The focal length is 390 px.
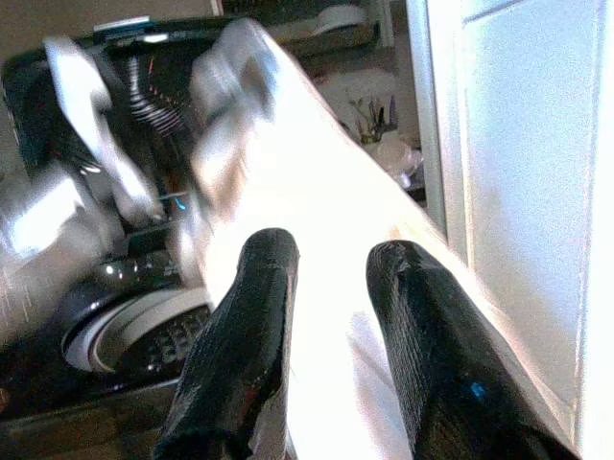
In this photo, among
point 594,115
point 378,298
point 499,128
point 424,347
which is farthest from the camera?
point 499,128

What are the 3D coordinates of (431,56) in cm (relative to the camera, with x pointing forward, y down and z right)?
(33.6, -14.7, 10.7)

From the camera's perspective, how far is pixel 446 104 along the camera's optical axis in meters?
0.345

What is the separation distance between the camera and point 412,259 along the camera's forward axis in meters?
0.084

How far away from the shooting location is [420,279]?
0.076m

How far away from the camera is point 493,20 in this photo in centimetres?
27.9

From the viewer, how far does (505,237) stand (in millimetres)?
337

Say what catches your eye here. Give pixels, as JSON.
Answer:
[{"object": "washer drum", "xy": [135, 335]}]

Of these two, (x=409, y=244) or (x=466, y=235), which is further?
(x=466, y=235)

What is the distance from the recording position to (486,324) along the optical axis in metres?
0.068

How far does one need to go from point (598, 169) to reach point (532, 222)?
7.5cm

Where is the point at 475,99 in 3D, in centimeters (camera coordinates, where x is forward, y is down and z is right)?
(32.2, -10.5, 14.0)

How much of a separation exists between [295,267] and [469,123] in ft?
1.010

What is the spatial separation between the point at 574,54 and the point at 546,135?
0.053m

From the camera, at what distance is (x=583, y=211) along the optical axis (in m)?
0.244

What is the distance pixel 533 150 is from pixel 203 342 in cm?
28.6

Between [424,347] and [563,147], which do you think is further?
[563,147]

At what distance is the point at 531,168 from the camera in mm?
280
